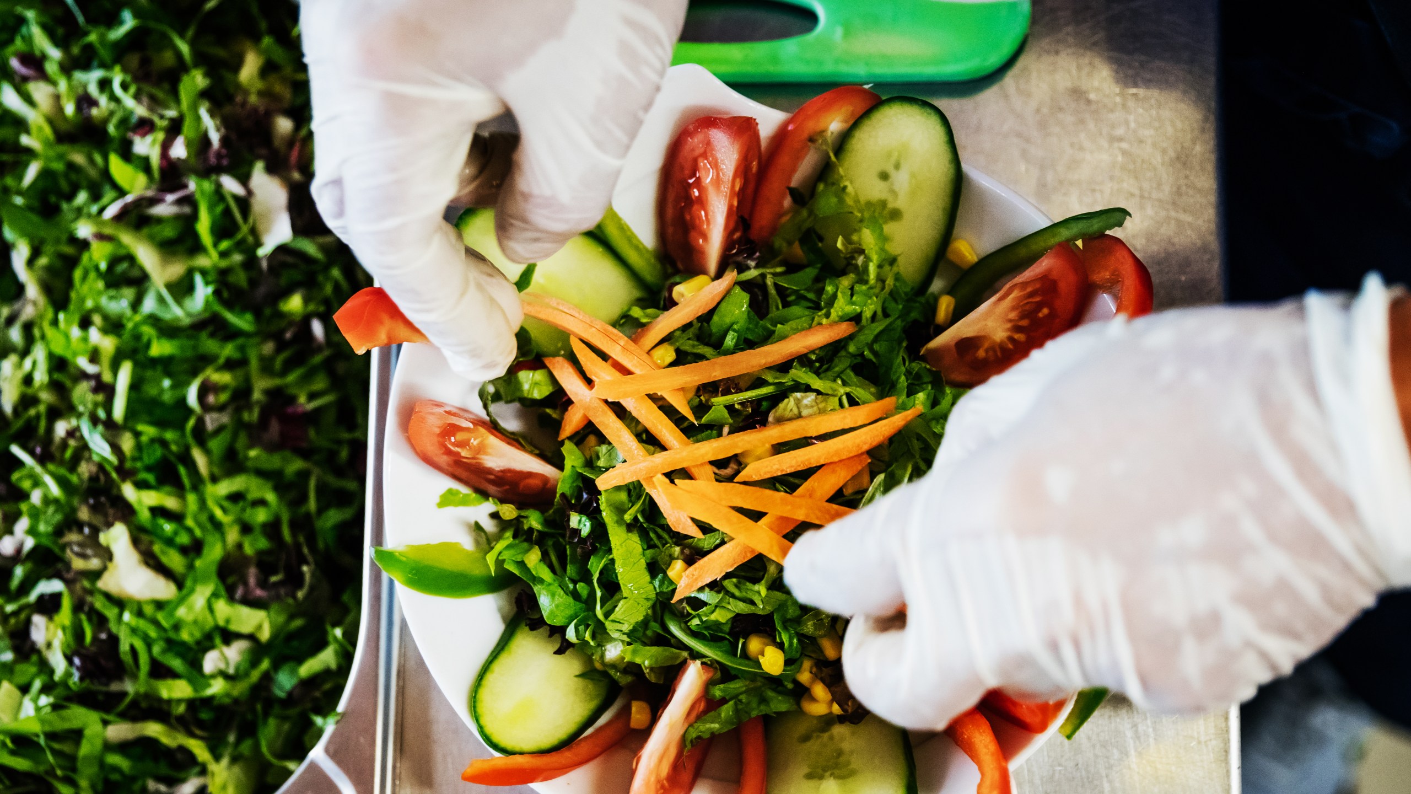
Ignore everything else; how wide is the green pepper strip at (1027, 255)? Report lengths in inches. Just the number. 0.3
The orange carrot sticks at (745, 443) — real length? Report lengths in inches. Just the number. 3.3
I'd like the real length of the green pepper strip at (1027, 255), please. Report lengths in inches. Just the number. 2.2
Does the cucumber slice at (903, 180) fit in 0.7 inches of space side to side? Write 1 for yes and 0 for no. 0
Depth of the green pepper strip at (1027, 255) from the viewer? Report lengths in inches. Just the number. 10.6
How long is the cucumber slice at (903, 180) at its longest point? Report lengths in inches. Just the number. 2.3
